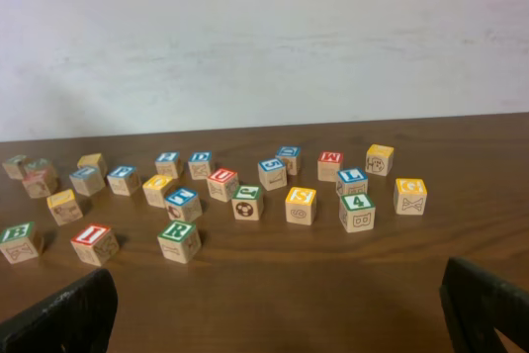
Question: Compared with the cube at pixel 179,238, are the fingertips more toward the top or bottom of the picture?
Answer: Bottom.

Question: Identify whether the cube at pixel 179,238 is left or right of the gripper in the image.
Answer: Left.

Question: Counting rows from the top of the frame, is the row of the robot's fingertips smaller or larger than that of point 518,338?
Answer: Smaller.

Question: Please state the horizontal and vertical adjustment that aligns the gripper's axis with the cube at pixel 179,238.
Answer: Left by 0.093 m, down by 0.118 m.

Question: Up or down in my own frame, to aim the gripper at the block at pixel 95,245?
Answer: Down.

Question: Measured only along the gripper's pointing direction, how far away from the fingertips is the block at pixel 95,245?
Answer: 0.195 m.

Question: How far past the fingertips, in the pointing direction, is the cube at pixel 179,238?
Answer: 0.193 m.

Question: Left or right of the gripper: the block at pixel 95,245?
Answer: Left.

